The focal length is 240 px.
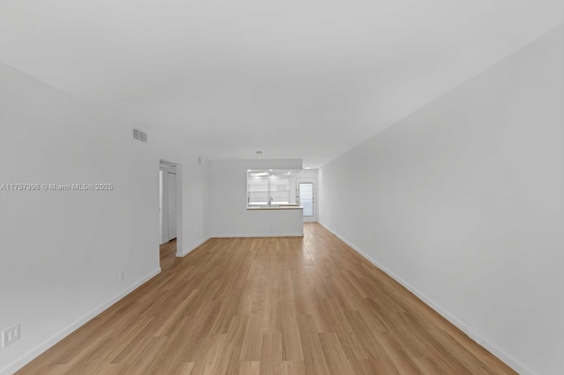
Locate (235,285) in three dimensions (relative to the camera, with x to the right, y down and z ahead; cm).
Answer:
(-71, 152, 380)

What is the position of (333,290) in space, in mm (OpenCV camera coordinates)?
(751, 1504, 3565)

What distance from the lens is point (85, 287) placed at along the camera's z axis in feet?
8.92

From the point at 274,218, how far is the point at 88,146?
566 centimetres

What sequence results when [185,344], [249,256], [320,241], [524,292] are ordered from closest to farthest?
[524,292]
[185,344]
[249,256]
[320,241]

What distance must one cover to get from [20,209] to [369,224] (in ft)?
16.8

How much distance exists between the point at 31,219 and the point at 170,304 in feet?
5.76

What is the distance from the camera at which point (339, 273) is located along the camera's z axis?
430cm

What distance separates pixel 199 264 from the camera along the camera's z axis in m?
4.89

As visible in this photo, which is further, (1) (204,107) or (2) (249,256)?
(2) (249,256)

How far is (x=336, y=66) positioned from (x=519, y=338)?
8.58 ft

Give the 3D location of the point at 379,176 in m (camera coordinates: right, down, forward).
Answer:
(1.84, -0.21, 4.61)

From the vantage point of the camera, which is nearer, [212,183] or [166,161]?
[166,161]

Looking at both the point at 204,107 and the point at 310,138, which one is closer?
the point at 204,107

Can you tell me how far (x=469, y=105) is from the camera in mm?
2384

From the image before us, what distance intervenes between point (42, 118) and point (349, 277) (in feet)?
14.4

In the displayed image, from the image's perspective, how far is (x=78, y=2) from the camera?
134cm

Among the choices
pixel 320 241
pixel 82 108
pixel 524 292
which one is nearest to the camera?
pixel 524 292

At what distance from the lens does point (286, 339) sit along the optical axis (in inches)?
94.4

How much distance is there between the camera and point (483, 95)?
2228mm

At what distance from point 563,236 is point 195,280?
4.23m

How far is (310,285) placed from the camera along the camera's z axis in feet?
12.4

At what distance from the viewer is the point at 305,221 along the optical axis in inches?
458
